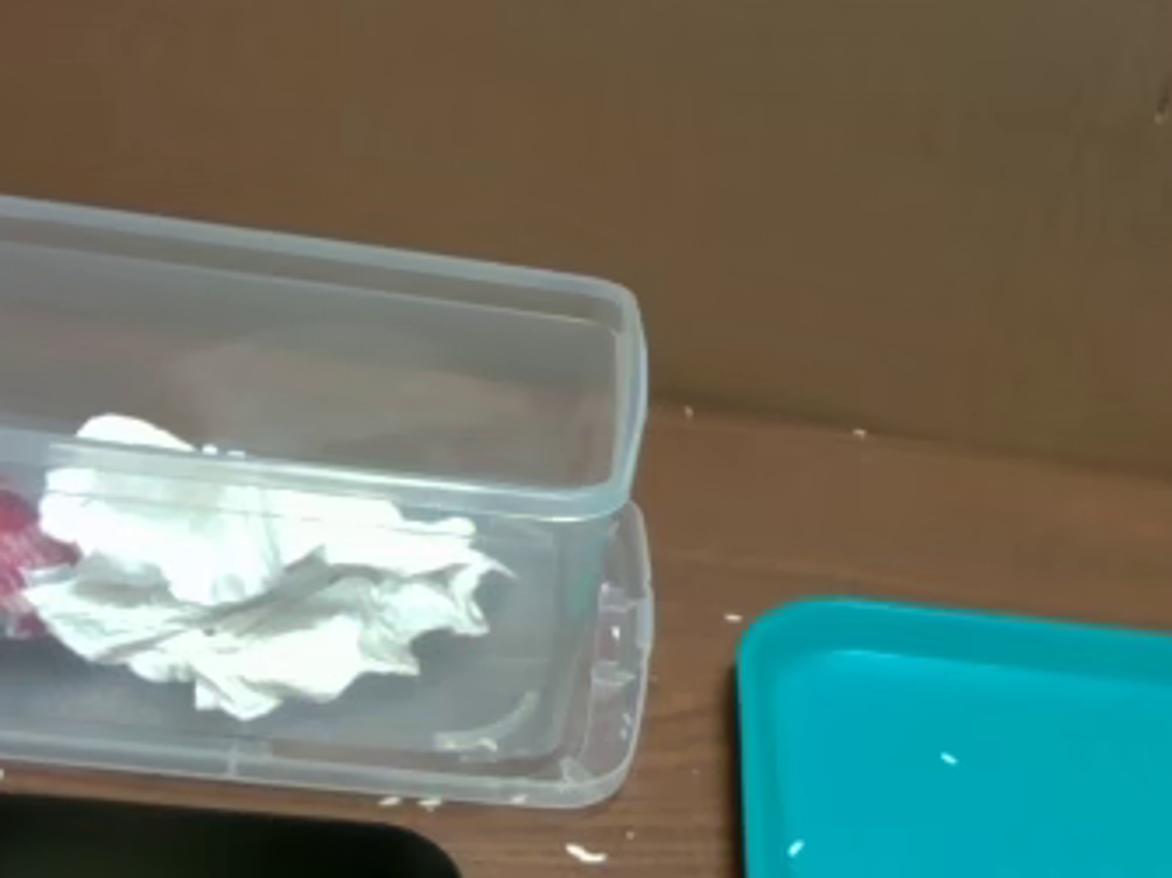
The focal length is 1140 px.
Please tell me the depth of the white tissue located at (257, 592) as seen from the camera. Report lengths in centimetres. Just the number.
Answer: 31.8
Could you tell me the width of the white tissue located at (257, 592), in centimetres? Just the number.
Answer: 12.2
